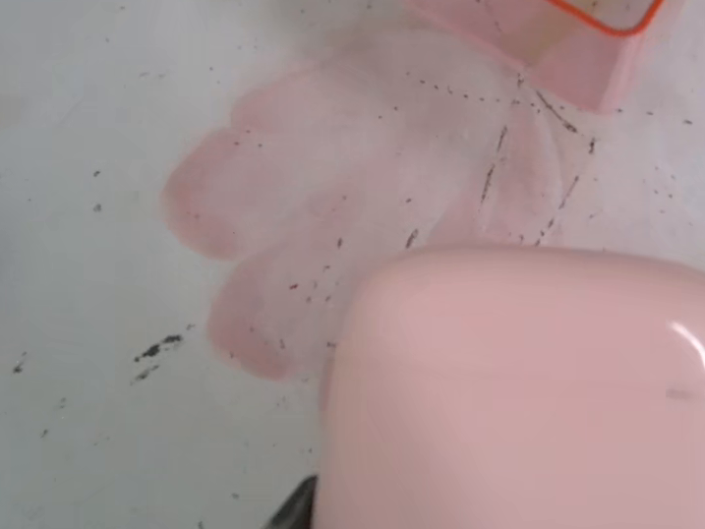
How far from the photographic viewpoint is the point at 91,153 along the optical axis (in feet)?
0.680

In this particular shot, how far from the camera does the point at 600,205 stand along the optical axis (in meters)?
0.148

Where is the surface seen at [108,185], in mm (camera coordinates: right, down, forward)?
(-62, -22, 203)

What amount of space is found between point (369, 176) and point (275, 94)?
3.6 cm

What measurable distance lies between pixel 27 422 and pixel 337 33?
118mm

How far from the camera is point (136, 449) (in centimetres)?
18.8

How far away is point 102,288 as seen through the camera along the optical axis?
0.199 metres

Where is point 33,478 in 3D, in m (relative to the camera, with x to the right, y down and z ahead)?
(-0.071, 0.045, 0.199)

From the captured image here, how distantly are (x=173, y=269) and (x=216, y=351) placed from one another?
24 millimetres

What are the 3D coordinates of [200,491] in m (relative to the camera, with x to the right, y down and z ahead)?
(-0.031, 0.047, 0.180)

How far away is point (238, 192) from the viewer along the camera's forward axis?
18.7 centimetres

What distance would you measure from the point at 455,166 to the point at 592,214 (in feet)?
0.119

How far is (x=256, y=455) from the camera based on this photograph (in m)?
0.176

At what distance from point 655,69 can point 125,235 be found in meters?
0.144

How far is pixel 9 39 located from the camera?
226mm

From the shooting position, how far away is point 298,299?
0.580 ft

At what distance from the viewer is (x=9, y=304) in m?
0.210
